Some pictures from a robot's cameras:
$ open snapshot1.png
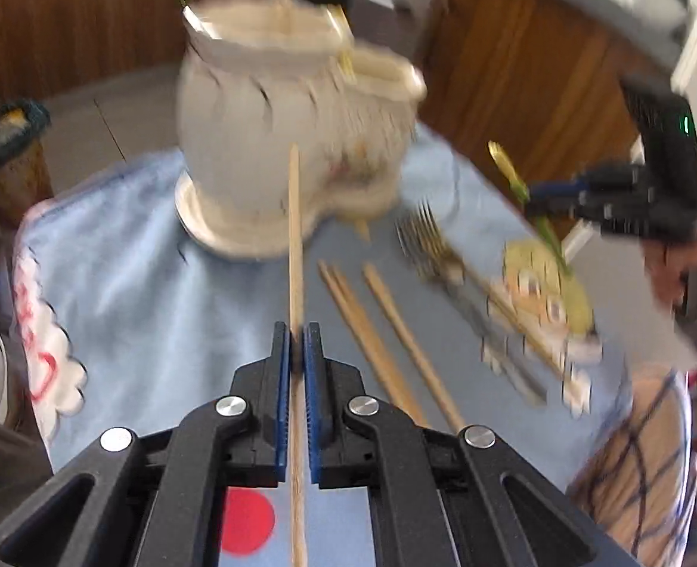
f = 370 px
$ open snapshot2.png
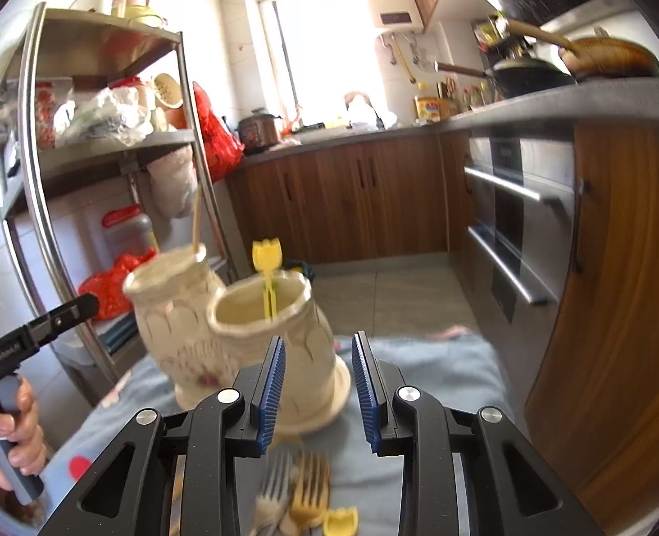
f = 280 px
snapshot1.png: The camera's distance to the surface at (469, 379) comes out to 24.1 cm.
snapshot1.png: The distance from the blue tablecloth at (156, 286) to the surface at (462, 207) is 28.8 cm.
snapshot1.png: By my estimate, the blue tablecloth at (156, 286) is 20.5 cm from the camera.
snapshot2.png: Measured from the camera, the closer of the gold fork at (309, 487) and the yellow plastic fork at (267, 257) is the gold fork.
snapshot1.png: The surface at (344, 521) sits 16.6 cm from the camera.
